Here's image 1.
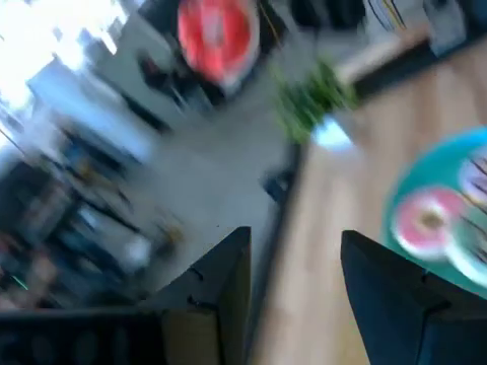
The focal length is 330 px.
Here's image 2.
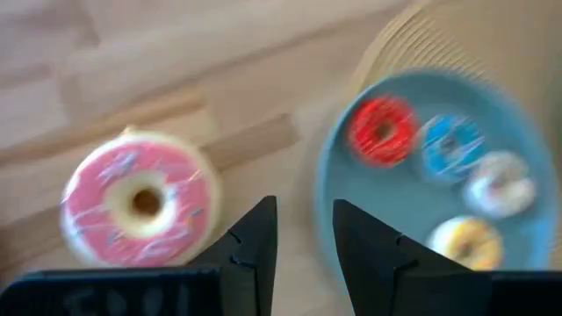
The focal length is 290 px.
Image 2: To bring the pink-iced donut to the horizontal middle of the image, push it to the right.
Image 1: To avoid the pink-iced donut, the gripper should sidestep left.
